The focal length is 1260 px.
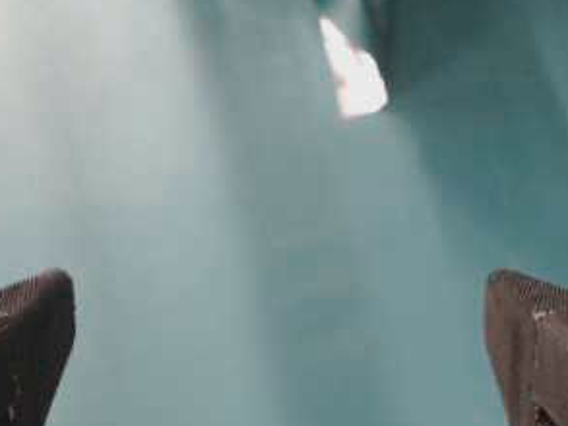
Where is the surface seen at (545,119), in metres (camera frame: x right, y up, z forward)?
(0.081, 0.029, 0.393)

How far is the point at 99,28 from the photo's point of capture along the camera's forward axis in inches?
16.99

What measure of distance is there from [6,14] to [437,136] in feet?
0.515

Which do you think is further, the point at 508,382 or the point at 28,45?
the point at 28,45

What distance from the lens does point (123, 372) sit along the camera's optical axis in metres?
0.397

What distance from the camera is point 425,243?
0.390 metres

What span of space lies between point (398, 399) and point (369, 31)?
0.116 meters

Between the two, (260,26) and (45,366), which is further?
(260,26)

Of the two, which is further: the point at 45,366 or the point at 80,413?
the point at 80,413

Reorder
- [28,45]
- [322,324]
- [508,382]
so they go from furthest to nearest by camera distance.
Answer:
1. [28,45]
2. [322,324]
3. [508,382]

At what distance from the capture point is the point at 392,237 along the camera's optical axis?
0.393 metres

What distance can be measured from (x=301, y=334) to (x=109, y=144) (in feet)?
0.303

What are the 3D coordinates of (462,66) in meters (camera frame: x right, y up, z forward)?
(0.057, 0.047, 0.403)

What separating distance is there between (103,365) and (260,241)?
64mm

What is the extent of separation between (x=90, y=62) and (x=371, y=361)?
141mm

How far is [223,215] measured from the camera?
40.5 cm

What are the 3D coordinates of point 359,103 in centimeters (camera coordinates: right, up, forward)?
(2.4, 3.5, 40.6)

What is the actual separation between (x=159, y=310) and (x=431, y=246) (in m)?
0.088

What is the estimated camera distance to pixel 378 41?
403 mm

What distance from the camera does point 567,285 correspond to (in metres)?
0.379

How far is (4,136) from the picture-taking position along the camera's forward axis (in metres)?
0.427

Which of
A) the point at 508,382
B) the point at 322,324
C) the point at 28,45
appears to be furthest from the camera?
the point at 28,45

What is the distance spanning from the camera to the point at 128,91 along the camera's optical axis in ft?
1.388
